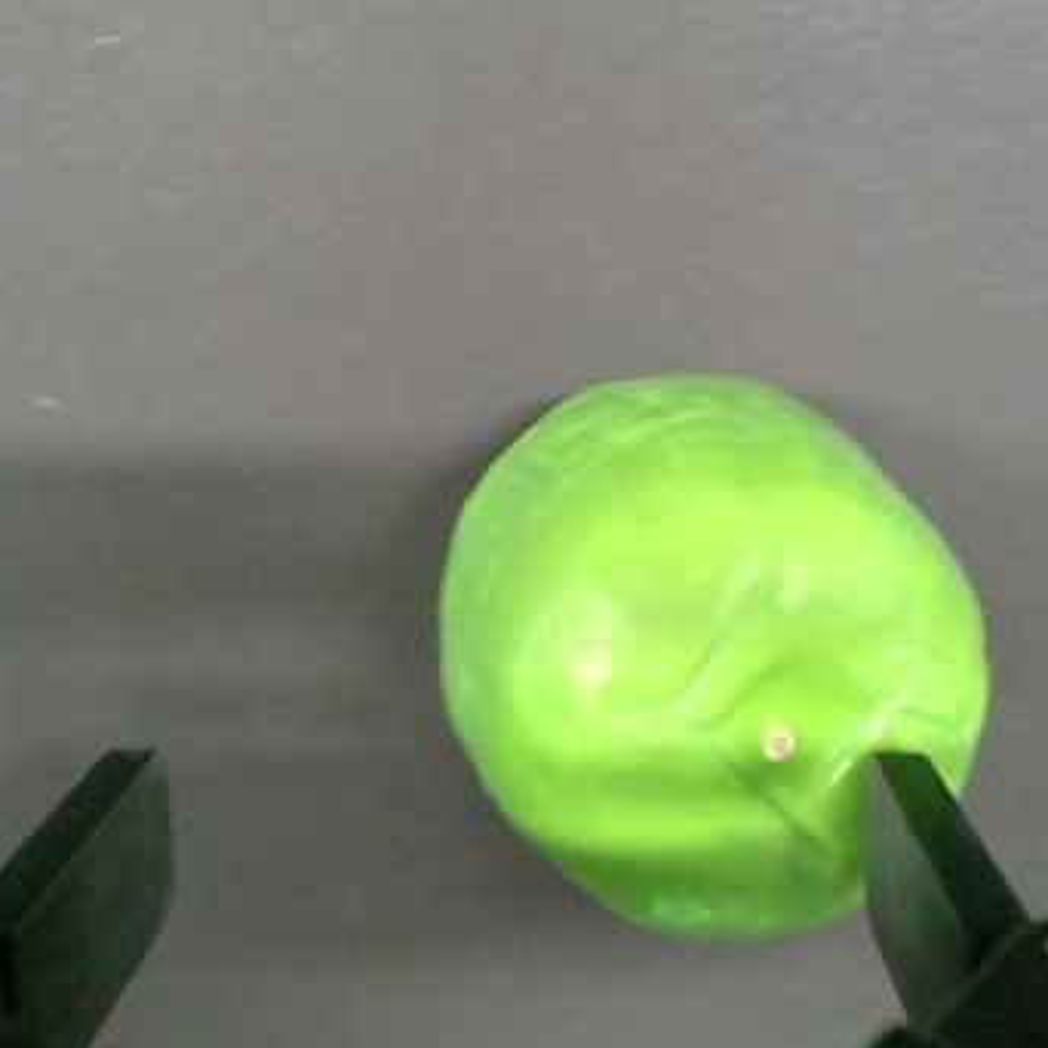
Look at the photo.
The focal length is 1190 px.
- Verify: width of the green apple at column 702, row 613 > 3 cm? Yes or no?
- Yes.
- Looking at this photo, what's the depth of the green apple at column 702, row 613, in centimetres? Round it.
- 14 cm.
